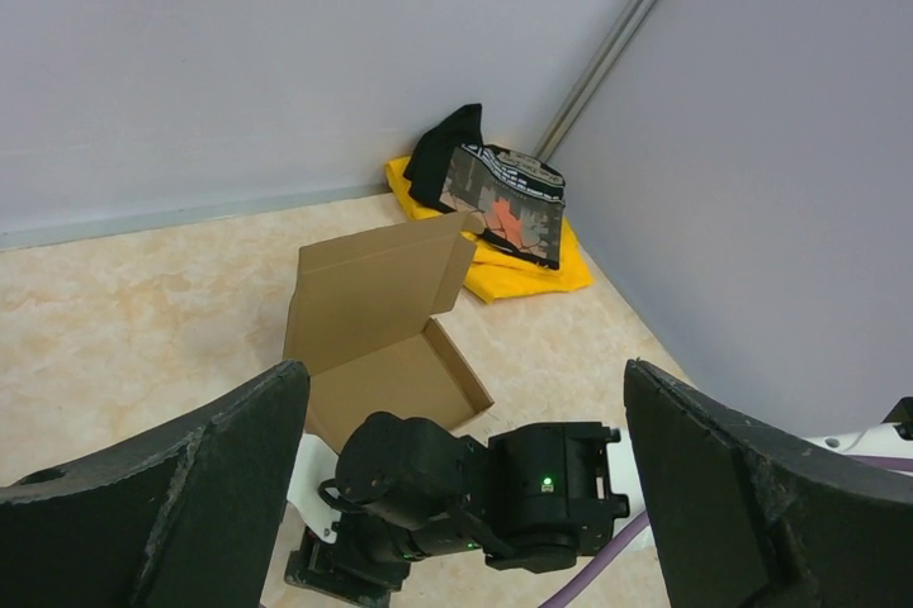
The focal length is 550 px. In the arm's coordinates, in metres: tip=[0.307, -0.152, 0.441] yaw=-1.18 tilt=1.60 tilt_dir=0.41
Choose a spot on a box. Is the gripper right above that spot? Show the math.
Box: pixel (382, 275)
Going straight down, the gripper lands: below the picture
Error right in the picture ≈ 0.018 m
Error up in the picture ≈ 0.307 m
Picture right, in the arm's axes = (cos(yaw), sin(yaw)) = (cos(-1.18), sin(-1.18)) = (0.381, -0.925)
Picture up, in the arm's axes = (-sin(yaw), cos(yaw)) = (0.925, 0.381)
Move = error right * picture right + error up * picture up = 0.018 * (0.381, -0.925) + 0.307 * (0.925, 0.381) = (0.291, 0.100) m
Goal = tip + move = (0.307, -0.152) + (0.291, 0.100) = (0.598, -0.052) m
Distance to move = sqrt(0.291^2 + 0.100^2) = 0.308 m
Lined up (within 0.02 m)? 0.308 >= 0.02, so no
